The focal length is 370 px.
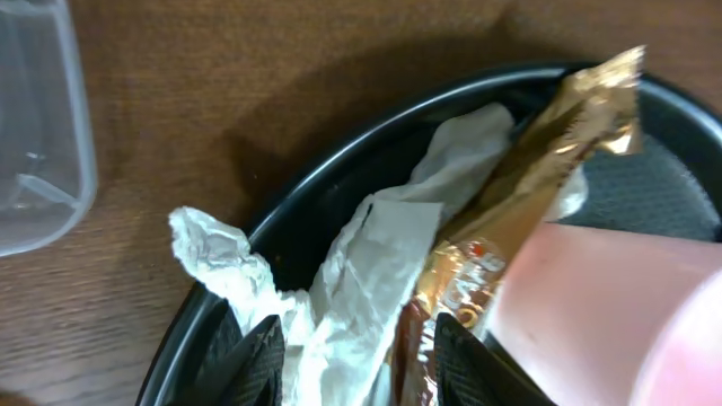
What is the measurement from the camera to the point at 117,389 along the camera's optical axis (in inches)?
5.40

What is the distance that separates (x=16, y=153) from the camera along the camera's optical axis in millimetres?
115

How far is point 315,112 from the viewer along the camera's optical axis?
0.143 meters

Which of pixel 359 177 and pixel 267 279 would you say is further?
pixel 359 177

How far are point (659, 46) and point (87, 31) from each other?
0.255 meters

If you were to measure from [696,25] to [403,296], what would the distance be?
218 mm

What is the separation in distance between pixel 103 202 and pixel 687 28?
285 mm

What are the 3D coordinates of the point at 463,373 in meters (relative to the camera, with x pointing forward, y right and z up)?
(0.070, 0.019, -0.032)

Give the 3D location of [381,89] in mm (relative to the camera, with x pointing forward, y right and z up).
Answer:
(149, 8, 47)

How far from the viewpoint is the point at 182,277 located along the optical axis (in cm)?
13.8

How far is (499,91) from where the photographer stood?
145 mm

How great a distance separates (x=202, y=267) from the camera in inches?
4.26

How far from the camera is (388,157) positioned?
150 millimetres

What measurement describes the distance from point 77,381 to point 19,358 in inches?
0.78

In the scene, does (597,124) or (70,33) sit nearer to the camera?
(70,33)

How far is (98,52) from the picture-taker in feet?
0.395

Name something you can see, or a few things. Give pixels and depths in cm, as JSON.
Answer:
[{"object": "pink cup", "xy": [608, 305], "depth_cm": 9.9}, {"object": "snack wrapper", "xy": [529, 158], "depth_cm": 13.5}, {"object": "crumpled white paper napkin", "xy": [372, 249], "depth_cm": 12.7}]
